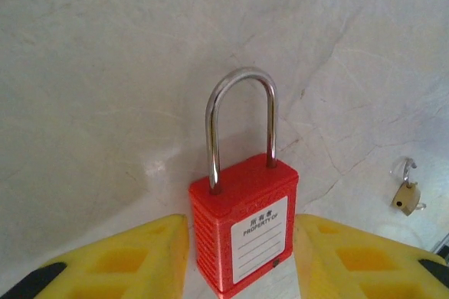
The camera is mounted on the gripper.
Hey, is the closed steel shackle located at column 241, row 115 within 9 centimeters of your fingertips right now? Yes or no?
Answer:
Yes
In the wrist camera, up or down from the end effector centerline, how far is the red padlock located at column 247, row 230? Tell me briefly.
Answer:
A correction of 1.2 centimeters down.
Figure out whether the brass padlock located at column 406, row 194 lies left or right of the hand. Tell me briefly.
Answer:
Should be right.
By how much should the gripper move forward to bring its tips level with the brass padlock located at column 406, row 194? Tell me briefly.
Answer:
12.4 centimeters forward.
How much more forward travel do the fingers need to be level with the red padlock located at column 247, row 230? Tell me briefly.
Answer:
1.1 centimeters ahead.
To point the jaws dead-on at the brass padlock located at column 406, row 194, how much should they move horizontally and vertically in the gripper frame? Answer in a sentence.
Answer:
To center the brass padlock located at column 406, row 194 on the tool axis, the gripper moves 13.7 centimeters to the right and 9.3 centimeters down.
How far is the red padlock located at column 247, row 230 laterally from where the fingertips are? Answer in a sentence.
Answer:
It comes to 0.2 centimeters to the right.
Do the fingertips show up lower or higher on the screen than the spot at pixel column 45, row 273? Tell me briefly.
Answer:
In the 2D image, the fingertips appear higher than the spot at pixel column 45, row 273.
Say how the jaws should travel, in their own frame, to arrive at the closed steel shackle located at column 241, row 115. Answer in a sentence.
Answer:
Move 0.1 centimeters to the right, 2.2 centimeters up and 3.7 centimeters forward.
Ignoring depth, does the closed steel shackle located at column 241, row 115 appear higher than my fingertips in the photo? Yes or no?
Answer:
Yes.
